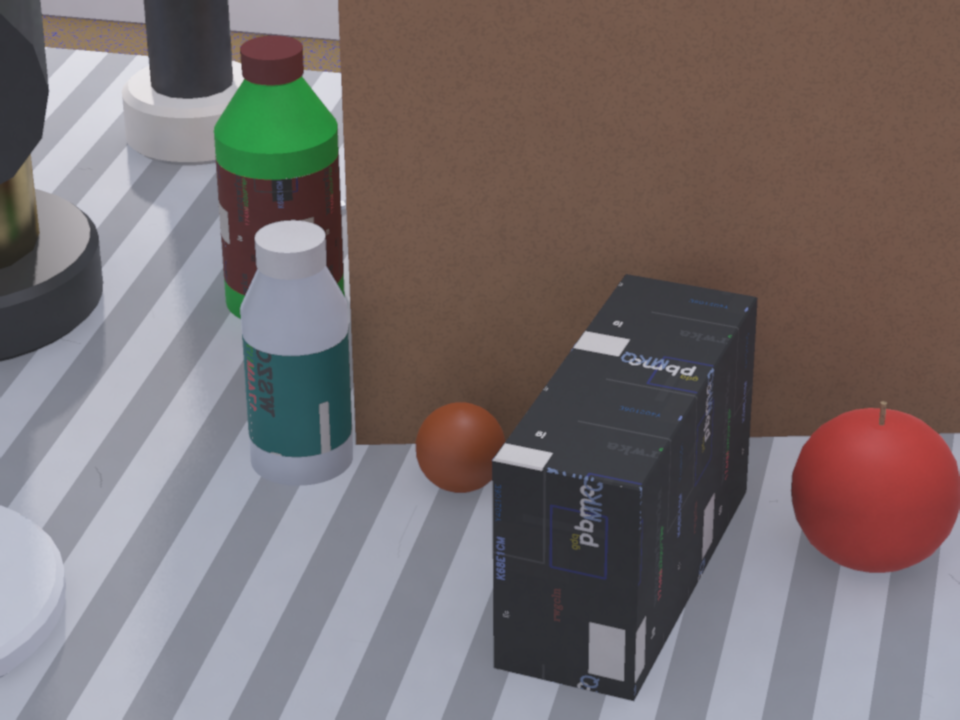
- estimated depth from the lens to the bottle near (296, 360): 103.3 cm
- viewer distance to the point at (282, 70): 113.8 cm
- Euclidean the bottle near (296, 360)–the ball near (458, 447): 7.9 cm
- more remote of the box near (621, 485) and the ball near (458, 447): the ball
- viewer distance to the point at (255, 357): 104.0 cm
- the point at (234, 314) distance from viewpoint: 119.9 cm
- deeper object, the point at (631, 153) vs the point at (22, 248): the point at (22, 248)
